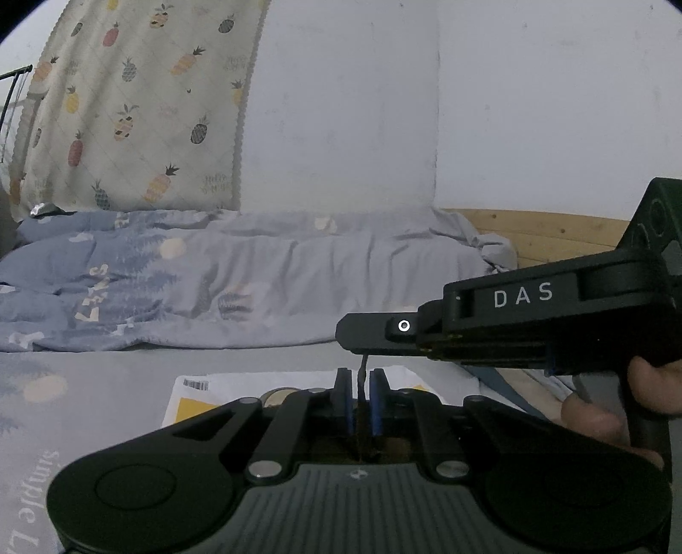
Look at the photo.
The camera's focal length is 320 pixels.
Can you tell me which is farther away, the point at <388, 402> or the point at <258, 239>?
The point at <258, 239> is further away.
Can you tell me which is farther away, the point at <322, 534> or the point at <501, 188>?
The point at <501, 188> is further away.
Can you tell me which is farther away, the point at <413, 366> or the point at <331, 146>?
The point at <331, 146> is further away.
